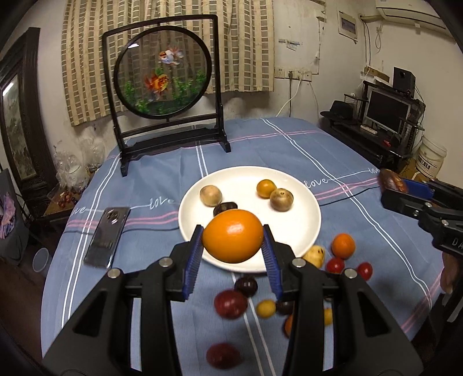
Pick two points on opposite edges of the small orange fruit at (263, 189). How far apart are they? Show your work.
Real size ≈ 3.9 cm
Opposite edges: (259, 195), (271, 180)
Size in pixels = √((271 - 259)² + (195 - 180)²) = 19 px
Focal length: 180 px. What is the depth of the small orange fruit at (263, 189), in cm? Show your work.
Depth = focal length · real size / size in pixels = 180 · 3.9 / 19 = 36.9 cm
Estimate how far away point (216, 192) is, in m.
0.34
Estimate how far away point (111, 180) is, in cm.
43.7
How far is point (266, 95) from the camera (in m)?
1.16
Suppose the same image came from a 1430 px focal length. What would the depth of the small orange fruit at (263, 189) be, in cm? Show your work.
Depth = focal length · real size / size in pixels = 1430 · 3.9 / 19 = 293.5 cm
